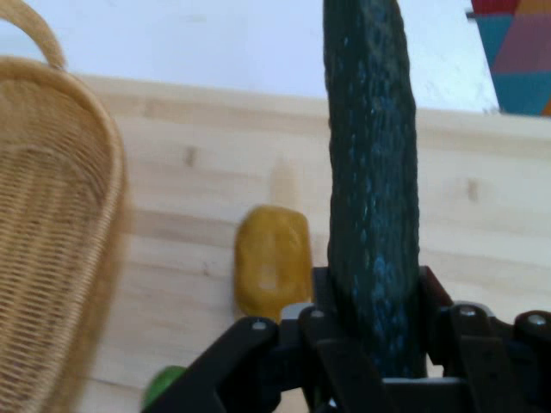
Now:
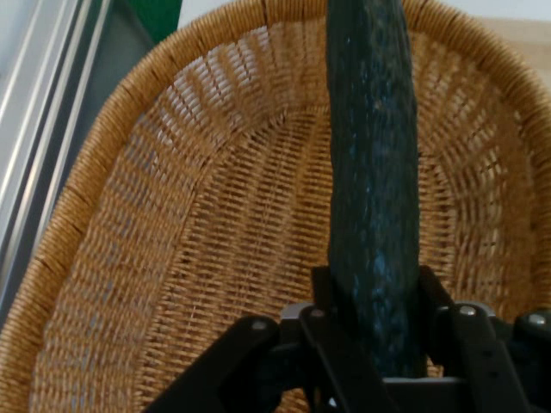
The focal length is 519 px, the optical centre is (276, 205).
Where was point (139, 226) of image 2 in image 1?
out of view
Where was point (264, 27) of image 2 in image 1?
out of view
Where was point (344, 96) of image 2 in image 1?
moved
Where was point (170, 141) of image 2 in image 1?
out of view
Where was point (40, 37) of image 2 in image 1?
out of view
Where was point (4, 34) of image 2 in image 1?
out of view
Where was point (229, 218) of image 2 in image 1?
out of view
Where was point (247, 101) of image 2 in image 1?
out of view
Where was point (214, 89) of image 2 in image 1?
out of view
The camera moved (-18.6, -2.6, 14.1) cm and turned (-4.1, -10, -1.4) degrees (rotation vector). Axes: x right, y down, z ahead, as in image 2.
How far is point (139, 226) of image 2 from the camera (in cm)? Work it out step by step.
Same point in image 1: out of view, so can't triangulate
Depth by eye: about 35.3 cm
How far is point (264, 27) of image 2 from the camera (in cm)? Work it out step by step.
Same point in image 1: out of view, so can't triangulate
Depth by eye: about 35.3 cm
